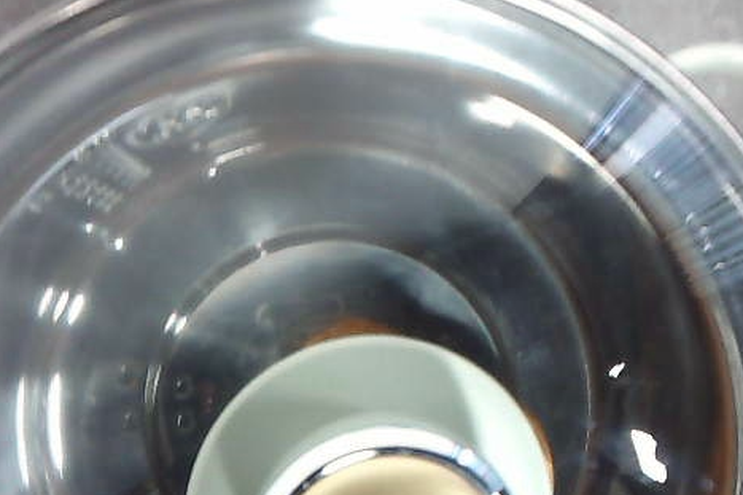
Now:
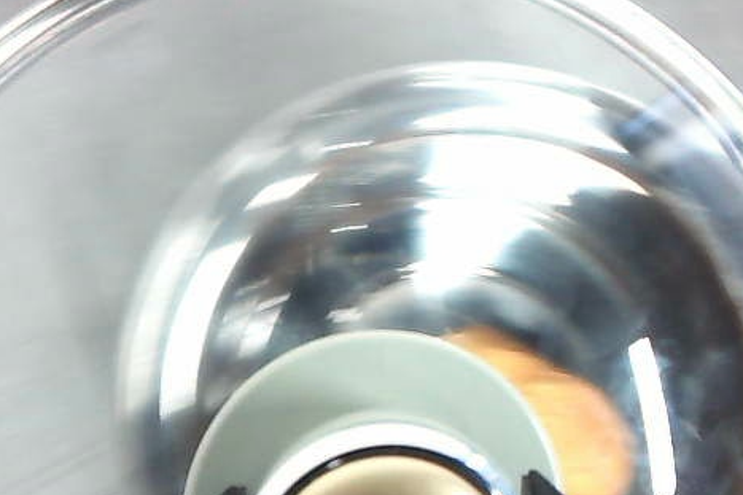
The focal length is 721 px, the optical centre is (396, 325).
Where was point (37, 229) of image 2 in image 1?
out of view
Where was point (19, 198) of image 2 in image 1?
out of view
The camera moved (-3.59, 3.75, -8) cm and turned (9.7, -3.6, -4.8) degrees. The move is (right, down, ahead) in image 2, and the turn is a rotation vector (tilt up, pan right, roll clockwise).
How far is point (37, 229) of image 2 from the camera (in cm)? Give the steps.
Same point in image 1: out of view, so can't triangulate
Depth by eye: about 38.7 cm
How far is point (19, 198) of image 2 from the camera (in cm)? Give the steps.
Same point in image 1: out of view, so can't triangulate
Depth by eye: about 38.5 cm
